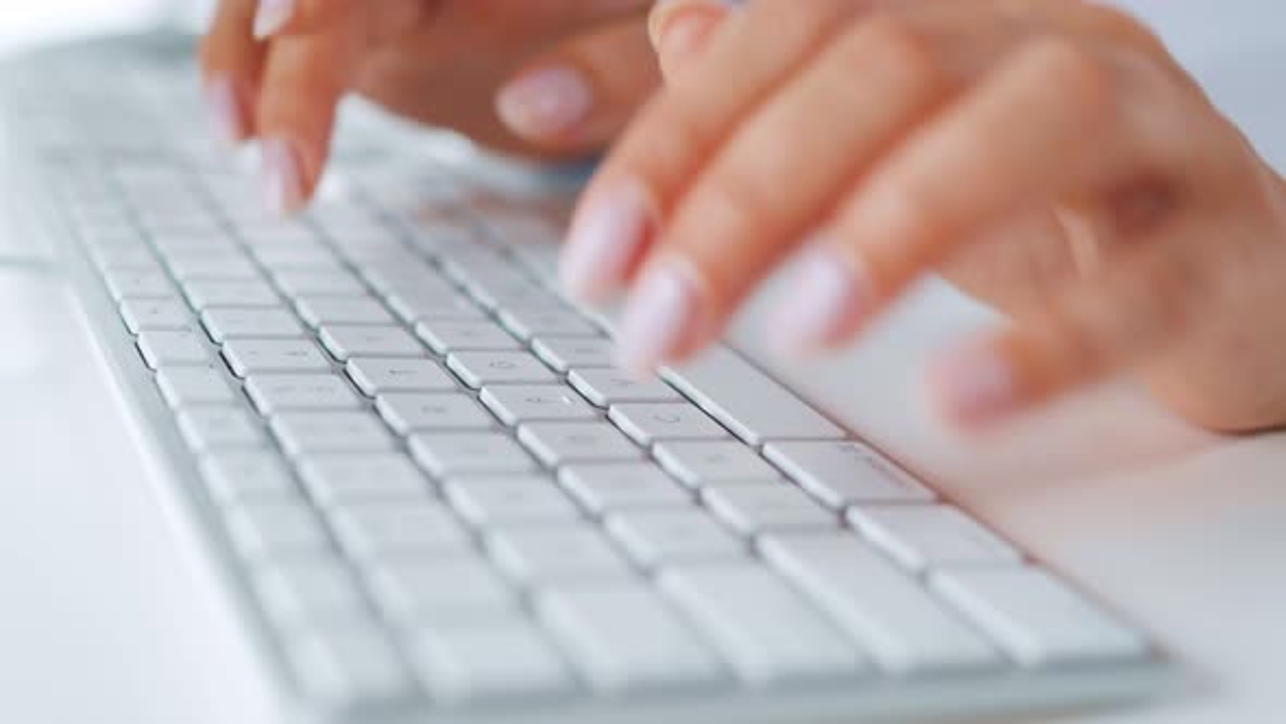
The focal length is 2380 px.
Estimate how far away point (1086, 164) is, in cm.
36.6
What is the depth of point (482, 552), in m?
0.335
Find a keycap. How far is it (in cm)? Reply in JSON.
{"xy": [877, 602], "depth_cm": 32.9}
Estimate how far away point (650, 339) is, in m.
0.350
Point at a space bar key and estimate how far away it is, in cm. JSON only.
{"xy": [748, 400], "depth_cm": 41.6}
